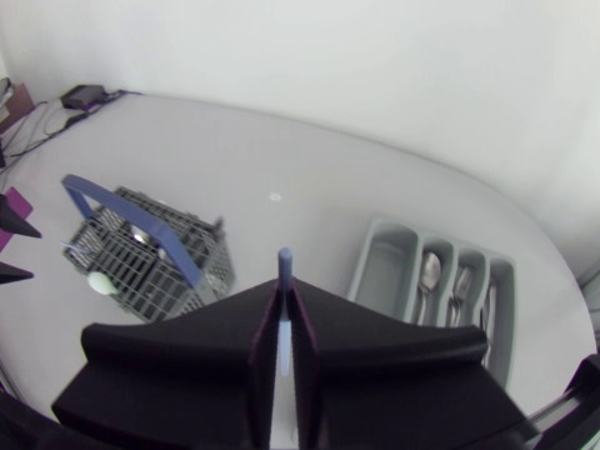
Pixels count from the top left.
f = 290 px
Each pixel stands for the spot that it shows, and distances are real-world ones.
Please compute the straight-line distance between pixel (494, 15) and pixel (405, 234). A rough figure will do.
Just about 47 centimeters.
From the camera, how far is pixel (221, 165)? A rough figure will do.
60 centimeters.
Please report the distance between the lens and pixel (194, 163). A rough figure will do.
It's about 60 centimeters away.
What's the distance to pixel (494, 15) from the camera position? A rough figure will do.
33 centimeters from the camera.
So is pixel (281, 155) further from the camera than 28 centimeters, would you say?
Yes.
